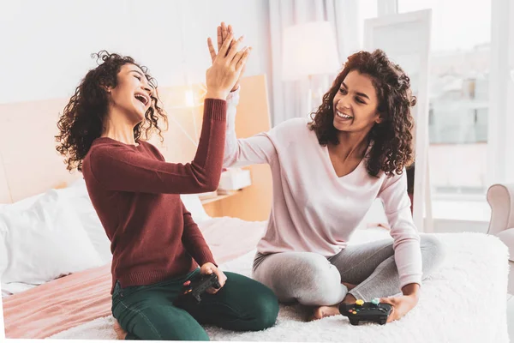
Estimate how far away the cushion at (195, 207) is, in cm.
221.5
